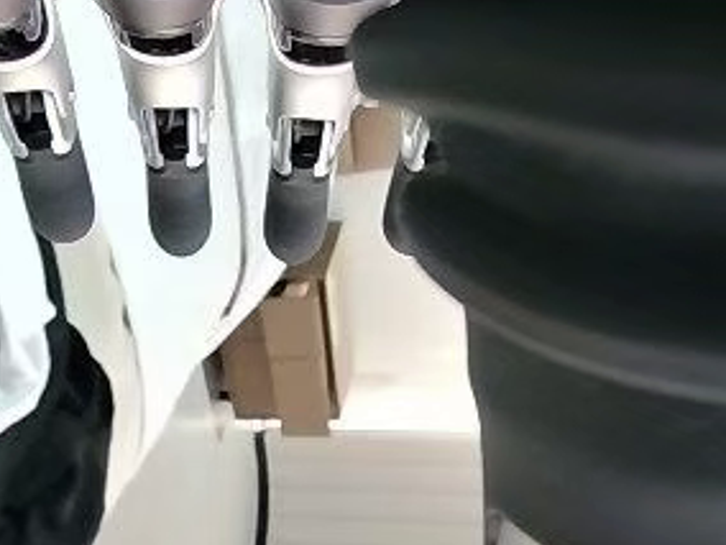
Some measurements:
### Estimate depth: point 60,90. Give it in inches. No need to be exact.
Roughly 5 inches.

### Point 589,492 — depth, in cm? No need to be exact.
Roughly 6 centimeters.

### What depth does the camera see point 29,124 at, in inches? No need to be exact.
Roughly 5 inches.

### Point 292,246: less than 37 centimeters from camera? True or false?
True.

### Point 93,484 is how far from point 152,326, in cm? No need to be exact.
Roughly 25 centimeters.

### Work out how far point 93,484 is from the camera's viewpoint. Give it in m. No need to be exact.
Roughly 0.42 meters.

